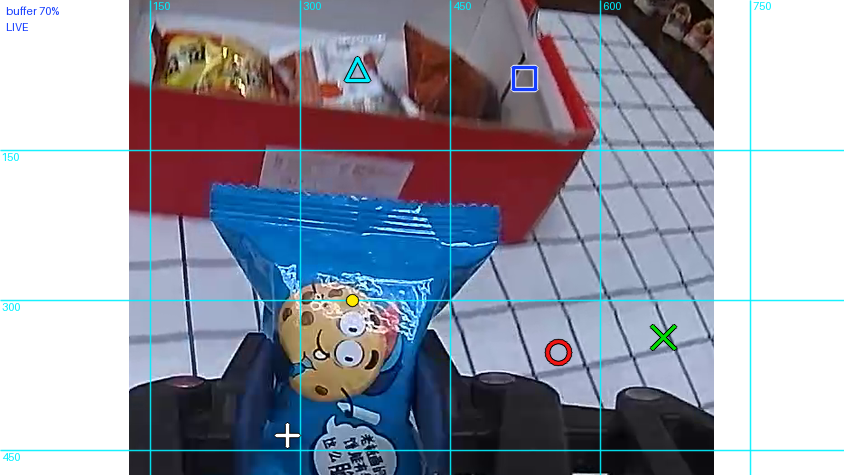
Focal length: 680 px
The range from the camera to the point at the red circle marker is 41.2 centimeters.
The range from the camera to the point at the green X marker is 44.5 centimeters.
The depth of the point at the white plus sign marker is 13.5 centimeters.
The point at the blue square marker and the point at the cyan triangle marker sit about 11.9 centimeters from each other.
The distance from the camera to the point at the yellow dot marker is 14.0 centimeters.
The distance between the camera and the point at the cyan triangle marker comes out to 41.5 centimeters.
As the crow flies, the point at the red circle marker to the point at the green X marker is 8.9 centimeters.
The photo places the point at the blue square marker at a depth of 45.4 centimeters.
